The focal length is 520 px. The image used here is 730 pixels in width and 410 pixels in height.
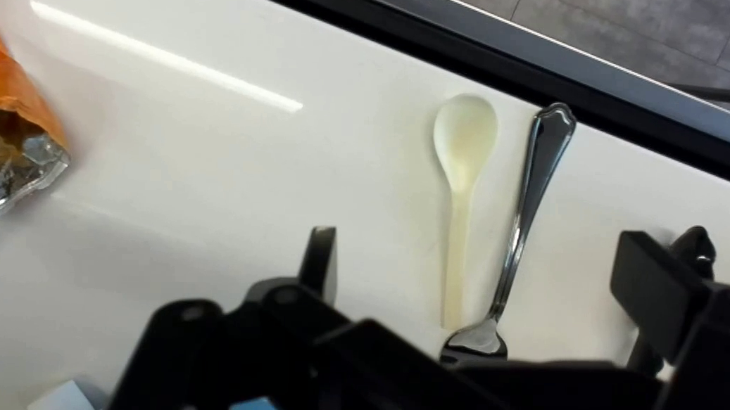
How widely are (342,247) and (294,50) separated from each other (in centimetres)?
11.6

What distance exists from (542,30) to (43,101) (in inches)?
38.14

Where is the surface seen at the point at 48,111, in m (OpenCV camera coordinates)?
(-0.157, -0.047, 0.260)

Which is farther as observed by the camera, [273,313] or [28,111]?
[28,111]

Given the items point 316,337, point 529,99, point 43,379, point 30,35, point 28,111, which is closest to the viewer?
point 316,337

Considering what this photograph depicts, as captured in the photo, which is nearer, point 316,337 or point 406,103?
point 316,337

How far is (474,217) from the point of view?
0.302 metres

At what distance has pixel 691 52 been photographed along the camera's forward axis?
1.034 meters

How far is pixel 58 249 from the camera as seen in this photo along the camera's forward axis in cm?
31.1

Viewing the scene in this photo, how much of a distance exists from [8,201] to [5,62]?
7.6 cm

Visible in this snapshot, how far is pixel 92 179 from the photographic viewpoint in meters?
0.298

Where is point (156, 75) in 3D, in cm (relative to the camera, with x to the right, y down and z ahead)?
(-11.2, -7.0, 28.0)

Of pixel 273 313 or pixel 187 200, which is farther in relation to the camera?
pixel 187 200

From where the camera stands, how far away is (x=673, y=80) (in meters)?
1.049

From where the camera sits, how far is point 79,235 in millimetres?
308

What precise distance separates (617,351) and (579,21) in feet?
2.880

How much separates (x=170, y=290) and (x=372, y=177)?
142mm

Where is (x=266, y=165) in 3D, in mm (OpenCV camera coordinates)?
(-56, -22, 295)

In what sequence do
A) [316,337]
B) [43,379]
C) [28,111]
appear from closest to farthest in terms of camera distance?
[316,337], [28,111], [43,379]

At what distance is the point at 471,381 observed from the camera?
83 mm

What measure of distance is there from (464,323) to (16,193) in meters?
0.266

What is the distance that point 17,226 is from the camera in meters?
0.307

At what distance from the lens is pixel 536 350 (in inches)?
12.93
